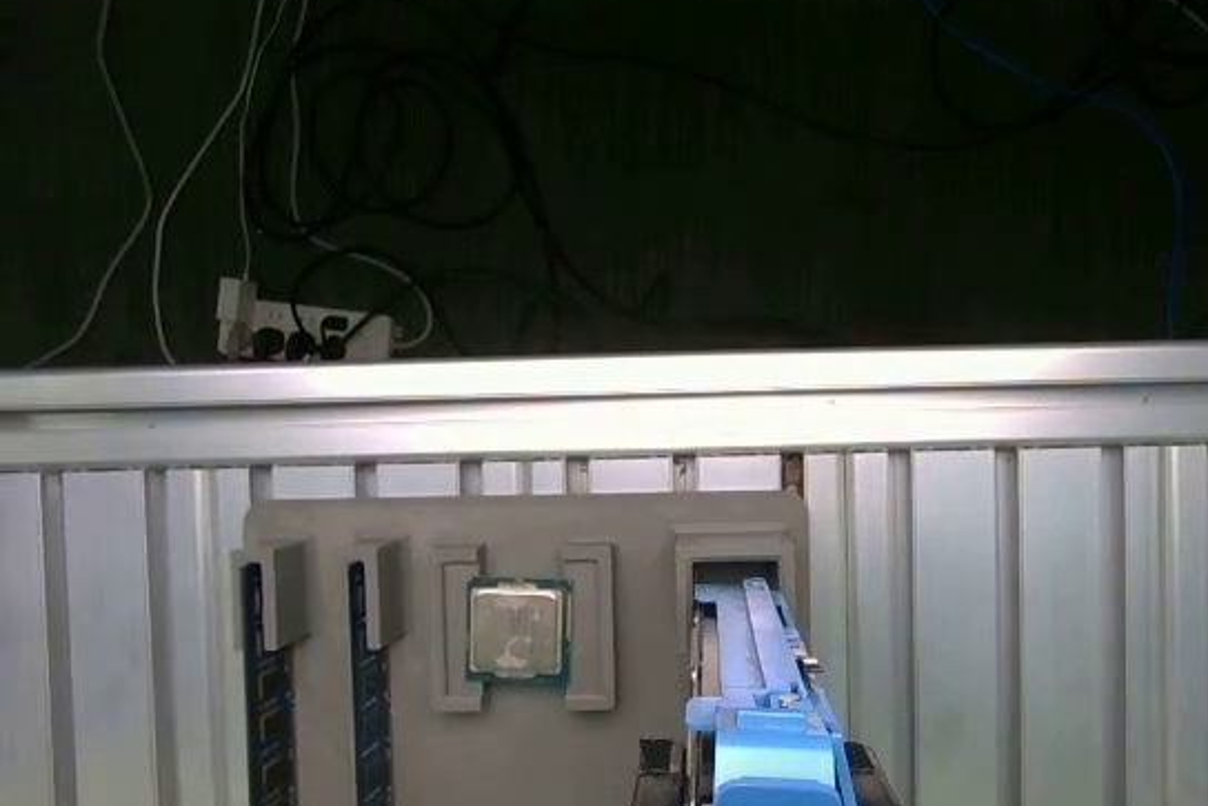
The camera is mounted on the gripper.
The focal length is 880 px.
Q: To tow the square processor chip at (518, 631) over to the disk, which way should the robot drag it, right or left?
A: Right
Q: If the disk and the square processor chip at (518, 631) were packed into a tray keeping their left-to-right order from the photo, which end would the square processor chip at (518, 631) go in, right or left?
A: Left
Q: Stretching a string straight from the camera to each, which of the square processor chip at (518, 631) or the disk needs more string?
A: The square processor chip
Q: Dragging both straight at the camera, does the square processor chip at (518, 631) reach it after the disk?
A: Yes
